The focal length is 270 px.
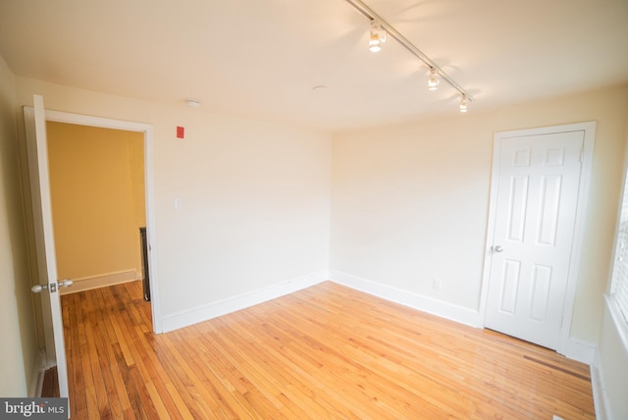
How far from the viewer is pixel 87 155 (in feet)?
12.8

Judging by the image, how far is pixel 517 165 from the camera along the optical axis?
2.74 metres

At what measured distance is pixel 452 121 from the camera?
3137 mm

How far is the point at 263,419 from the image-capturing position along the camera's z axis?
1855 millimetres

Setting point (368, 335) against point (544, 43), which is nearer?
point (544, 43)

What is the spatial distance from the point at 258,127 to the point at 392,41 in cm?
231

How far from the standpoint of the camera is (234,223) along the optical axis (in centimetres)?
339

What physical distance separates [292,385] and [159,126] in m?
2.72

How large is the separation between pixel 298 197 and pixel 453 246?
217 centimetres

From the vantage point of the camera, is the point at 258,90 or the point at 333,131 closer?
the point at 258,90

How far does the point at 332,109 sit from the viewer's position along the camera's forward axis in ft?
9.47

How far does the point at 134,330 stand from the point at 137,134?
2.83 metres

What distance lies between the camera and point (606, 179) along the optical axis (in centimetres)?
231

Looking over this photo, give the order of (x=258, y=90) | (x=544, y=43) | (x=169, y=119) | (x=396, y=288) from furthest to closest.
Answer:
(x=396, y=288)
(x=169, y=119)
(x=258, y=90)
(x=544, y=43)

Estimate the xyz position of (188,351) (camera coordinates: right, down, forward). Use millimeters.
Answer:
(-1200, 1360, 2596)

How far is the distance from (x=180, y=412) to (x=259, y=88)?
251cm

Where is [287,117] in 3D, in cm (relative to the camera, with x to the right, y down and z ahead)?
(-32, -112, 328)

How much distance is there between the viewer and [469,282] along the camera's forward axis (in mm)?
3127

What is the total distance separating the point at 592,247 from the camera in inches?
94.3

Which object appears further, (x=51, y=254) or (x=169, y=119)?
(x=169, y=119)

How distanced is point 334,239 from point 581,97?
3315 mm

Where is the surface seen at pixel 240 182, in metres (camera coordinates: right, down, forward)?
(-0.92, -0.35, 3.39)

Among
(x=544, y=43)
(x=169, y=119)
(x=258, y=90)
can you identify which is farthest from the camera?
(x=169, y=119)
